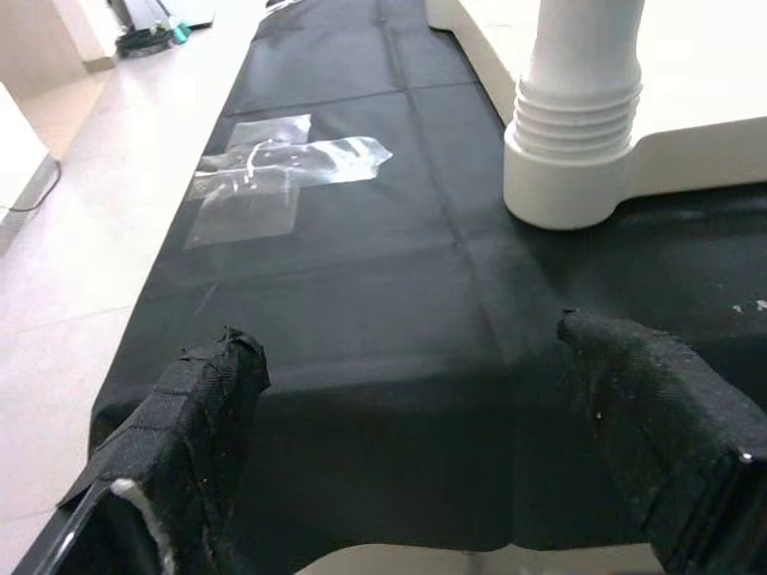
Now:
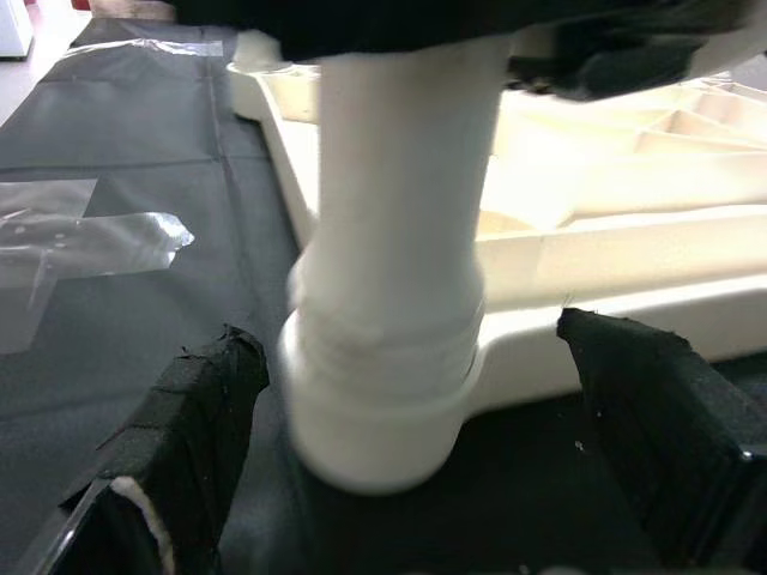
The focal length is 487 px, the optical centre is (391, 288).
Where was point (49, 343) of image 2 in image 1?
[304, 228]
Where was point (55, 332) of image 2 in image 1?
[307, 221]
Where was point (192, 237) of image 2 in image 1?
[389, 154]
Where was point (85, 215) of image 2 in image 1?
[308, 141]
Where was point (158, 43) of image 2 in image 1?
out of view
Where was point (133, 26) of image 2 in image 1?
out of view
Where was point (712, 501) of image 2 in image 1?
on the gripper
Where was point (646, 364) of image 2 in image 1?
on the gripper
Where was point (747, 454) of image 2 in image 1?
on the gripper
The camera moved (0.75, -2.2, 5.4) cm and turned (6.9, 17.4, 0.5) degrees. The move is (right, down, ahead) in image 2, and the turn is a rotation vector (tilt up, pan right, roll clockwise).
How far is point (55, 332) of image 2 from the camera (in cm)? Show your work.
Same point in image 1: (307, 221)
Lens distortion: small
Corrected for the turn = (307, 221) rotated by (-6.9, -17.4, -0.5) degrees = (142, 278)
Parallax in x = 142 − 55 = 87 px
Pixels from centre = 142 − 391 = -249 px
Depth = (focal length × move right − pixels from centre × move ahead) ÷ parallax = (487 × 0.75 − (-249) × 5.4) ÷ 87 = (365.25 − (-1344.6)) ÷ 87 = 1709.85 ÷ 87 = 19.7 cm
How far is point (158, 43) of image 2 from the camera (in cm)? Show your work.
Same point in image 1: out of view, so can't triangulate
Depth by eye ≈ 52.7 cm
